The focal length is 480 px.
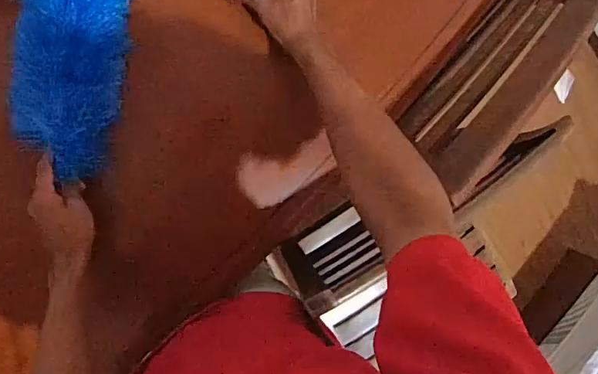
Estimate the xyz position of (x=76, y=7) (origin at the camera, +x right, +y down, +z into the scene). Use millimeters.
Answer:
(-255, -209, 485)

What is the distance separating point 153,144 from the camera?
0.592 metres

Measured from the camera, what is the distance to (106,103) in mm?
542

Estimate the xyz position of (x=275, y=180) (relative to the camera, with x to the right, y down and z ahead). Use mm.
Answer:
(-31, -9, 633)

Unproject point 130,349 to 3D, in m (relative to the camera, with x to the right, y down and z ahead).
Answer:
(-0.224, 0.232, 0.609)

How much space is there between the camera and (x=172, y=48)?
1.900ft

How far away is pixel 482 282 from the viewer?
0.331m

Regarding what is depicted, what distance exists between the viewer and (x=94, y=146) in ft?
1.789

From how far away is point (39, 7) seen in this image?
0.478 m

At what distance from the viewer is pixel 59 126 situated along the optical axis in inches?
19.95

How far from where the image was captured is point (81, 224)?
1.625 ft

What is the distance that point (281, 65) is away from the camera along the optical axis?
0.608 meters
